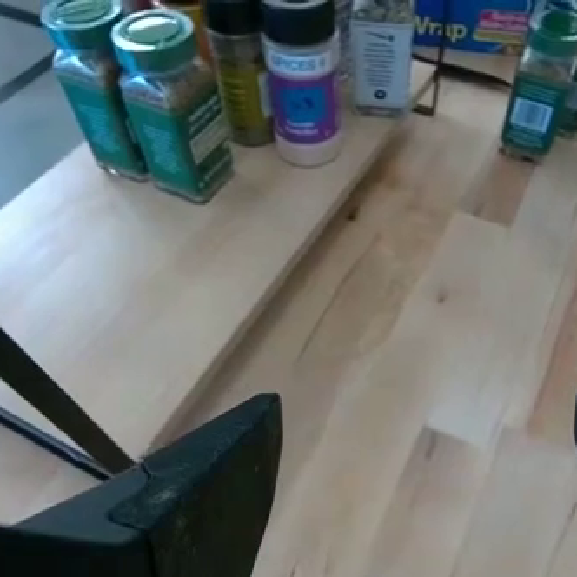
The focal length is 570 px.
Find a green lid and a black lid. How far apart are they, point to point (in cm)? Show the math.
Green lid: at (152, 33), depth ≈ 30.3 cm
Black lid: at (310, 26), depth ≈ 32.4 cm
Offset in the image plane ≈ 8.5 cm
Depth offset = 32.4 - 30.3 = 2.1 cm
Total distance = sqrt(offset in the image plane^2 + depth offset^2) = sqrt(8.5^2 + 2.1^2) = 8.8 cm
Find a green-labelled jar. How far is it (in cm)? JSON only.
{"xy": [106, 131], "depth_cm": 35.7}
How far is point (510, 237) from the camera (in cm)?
42.6
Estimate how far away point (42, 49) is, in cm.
210.7
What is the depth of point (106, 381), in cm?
30.0
